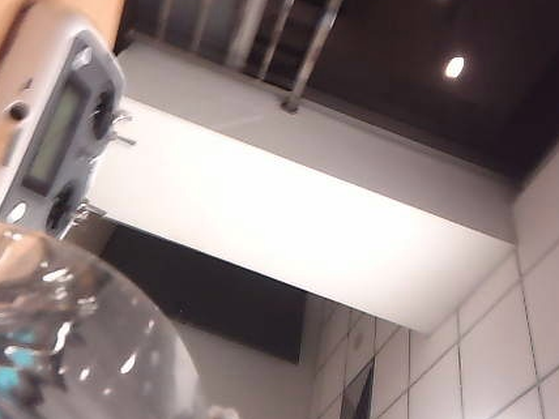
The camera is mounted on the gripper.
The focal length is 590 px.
| larger camera distance the point at 285,76 or the point at 304,415 | the point at 304,415 |
| camera depth of the point at 382,405 | 3.94 m |
| nearest to cam (the point at 338,345|the point at 135,105) | the point at 135,105 |
| deeper object, the point at 244,368 vs the point at 187,178 | the point at 244,368 |
| the point at 244,368 / the point at 285,76 distance | 2.89 m |
| range the point at 187,178 to the point at 382,405 | 1.96 m |
